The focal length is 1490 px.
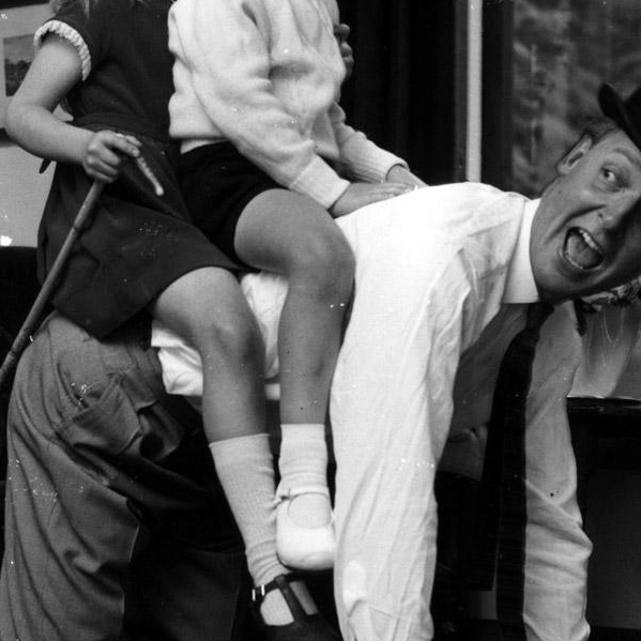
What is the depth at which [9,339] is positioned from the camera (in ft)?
12.0

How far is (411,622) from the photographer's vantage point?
192 cm

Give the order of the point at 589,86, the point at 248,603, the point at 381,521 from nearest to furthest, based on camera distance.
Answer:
the point at 381,521, the point at 248,603, the point at 589,86

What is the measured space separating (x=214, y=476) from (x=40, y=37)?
818mm

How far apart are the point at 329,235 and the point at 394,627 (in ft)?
1.81

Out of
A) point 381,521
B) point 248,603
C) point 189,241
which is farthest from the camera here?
point 248,603

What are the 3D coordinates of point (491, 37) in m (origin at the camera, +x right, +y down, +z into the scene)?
(0.46, -0.76, 4.03)

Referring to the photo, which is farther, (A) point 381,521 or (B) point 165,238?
(B) point 165,238

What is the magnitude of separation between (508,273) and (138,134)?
71 cm

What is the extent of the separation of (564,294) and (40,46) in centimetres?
104

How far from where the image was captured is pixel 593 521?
3.65 m

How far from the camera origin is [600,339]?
3.30 m

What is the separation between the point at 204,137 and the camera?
92.6 inches

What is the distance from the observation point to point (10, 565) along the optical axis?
240cm

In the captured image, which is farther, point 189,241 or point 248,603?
point 248,603

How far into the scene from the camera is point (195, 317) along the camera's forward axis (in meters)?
2.18

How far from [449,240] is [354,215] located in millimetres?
234

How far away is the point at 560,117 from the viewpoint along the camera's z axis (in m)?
3.99

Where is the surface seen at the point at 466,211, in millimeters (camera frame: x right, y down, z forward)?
(201, -151, 2064)

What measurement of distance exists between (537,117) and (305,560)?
2285 millimetres

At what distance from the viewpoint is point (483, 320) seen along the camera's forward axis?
2.12 m

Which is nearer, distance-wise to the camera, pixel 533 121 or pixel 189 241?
pixel 189 241

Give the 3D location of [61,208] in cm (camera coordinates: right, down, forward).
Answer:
(-44, -19, 253)
